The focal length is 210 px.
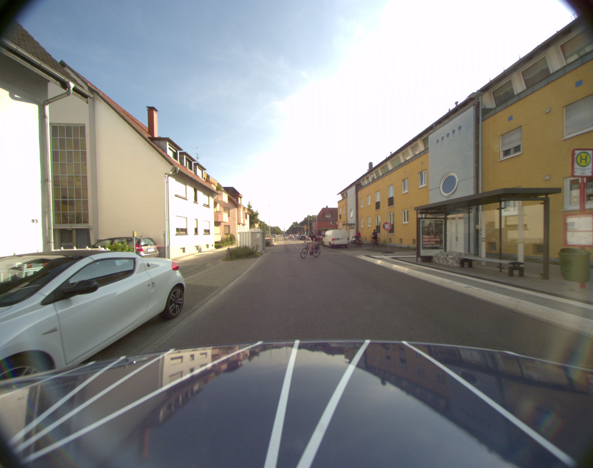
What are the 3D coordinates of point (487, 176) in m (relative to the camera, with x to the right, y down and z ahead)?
(10.21, -3.21, 11.20)

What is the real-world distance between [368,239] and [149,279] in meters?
26.5

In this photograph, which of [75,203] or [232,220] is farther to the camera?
[232,220]

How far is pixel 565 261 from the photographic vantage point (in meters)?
4.51

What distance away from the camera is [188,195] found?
16554mm

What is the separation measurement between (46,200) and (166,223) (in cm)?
670

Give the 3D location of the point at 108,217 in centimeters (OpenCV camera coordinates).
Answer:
(-1198, -116, 1317)

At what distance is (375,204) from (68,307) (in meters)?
26.1

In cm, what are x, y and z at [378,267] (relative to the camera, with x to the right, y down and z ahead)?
(390, 152, 1002)

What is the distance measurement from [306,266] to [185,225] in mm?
10934

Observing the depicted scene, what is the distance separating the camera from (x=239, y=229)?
3566 cm

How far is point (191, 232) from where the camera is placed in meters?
16.9

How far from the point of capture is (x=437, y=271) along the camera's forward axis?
8.05m

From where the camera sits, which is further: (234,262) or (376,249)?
(376,249)

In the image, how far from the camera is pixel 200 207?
1878 centimetres

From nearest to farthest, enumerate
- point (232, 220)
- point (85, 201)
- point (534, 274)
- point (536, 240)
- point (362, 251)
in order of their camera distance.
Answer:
1. point (534, 274)
2. point (536, 240)
3. point (85, 201)
4. point (362, 251)
5. point (232, 220)

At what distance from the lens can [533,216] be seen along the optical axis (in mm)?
9153

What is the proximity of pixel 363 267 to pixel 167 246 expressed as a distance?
12059 millimetres

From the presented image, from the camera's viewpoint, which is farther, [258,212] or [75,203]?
[258,212]

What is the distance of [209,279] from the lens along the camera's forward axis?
27.0 ft

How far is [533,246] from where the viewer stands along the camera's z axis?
9.22 m

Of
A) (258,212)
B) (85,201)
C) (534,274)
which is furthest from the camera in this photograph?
(258,212)

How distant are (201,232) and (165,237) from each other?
5.81 meters
